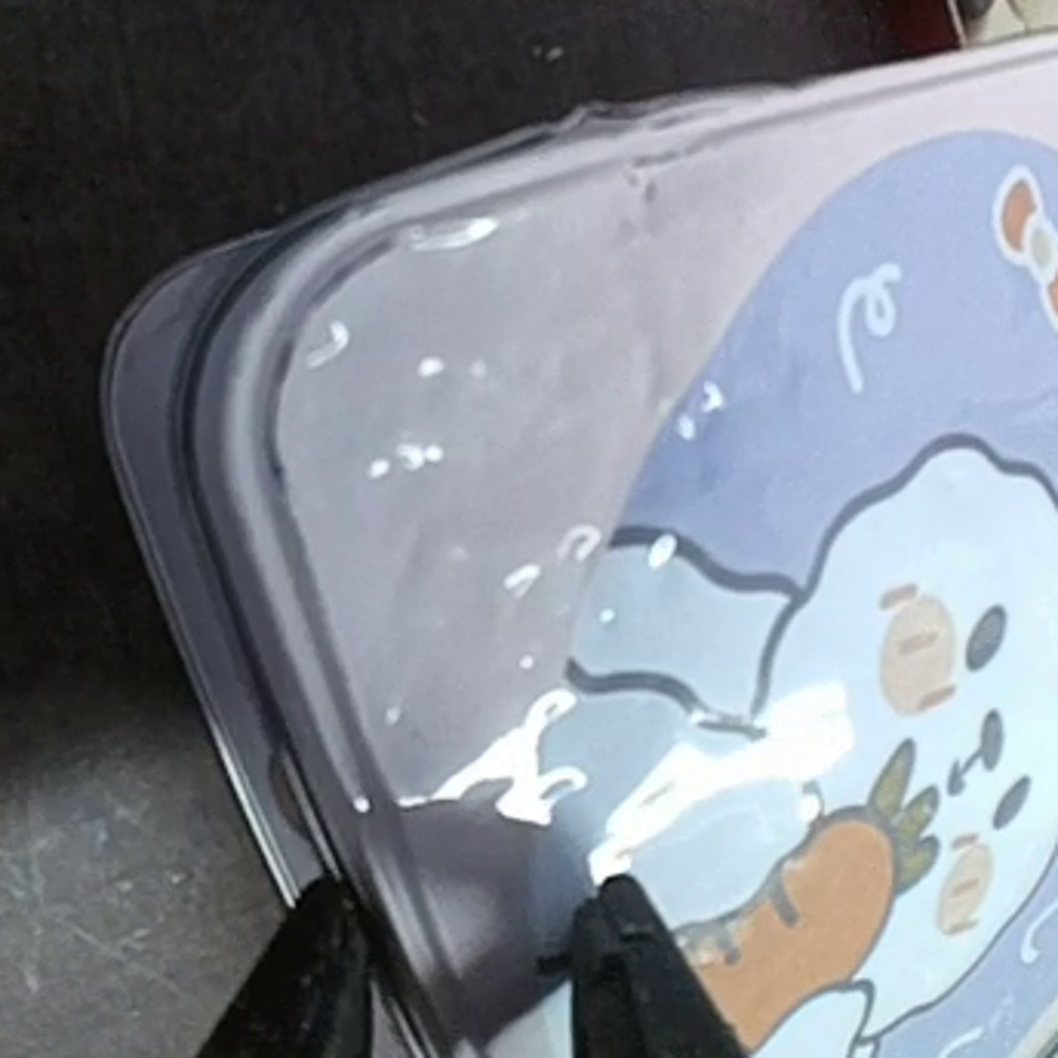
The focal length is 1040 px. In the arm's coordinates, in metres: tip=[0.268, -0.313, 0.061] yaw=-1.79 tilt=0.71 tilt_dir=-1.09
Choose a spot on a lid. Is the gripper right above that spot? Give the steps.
Lid: pixel (711, 493)
Where the gripper would land: (471, 923)
Offset right in the picture ~ 0.021 m
Offset up in the picture ~ 0.043 m
Picture right, in the arm's axes = (cos(yaw), sin(yaw)) = (cos(-1.79), sin(-1.79)) = (-0.217, -0.976)
Picture up, in the arm's axes = (-sin(yaw), cos(yaw)) = (0.976, -0.217)
Move = offset right * picture right + offset up * picture up = 0.021 * (-0.217, -0.976) + 0.043 * (0.976, -0.217) = (0.037, -0.030) m
Target = tip + move = (0.268, -0.313) + (0.037, -0.030) = (0.305, -0.343) m
Distance to move = sqrt(0.037**2 + (-0.030)**2) = 0.048 m
Lined up (within 0.02 m)? 0.048 >= 0.02, so no
